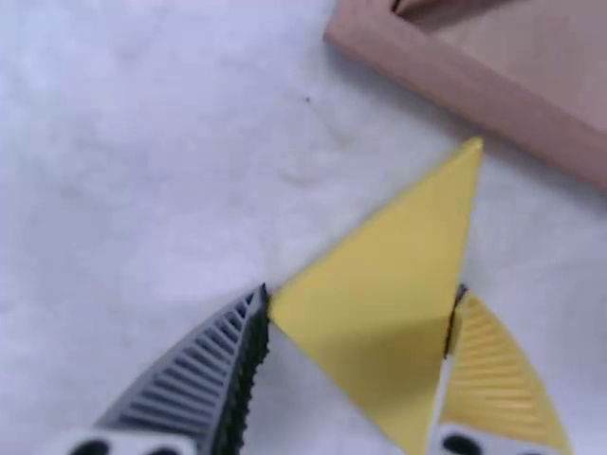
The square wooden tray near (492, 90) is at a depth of 0.091 meters.
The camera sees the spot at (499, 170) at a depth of 0.100 meters.
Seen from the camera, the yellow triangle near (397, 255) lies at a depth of 0.104 meters.
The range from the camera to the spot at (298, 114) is 0.098 meters.
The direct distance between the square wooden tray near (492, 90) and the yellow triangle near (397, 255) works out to 0.042 meters.
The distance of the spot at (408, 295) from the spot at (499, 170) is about 0.037 meters.
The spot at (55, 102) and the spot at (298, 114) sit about 0.056 meters from each other.
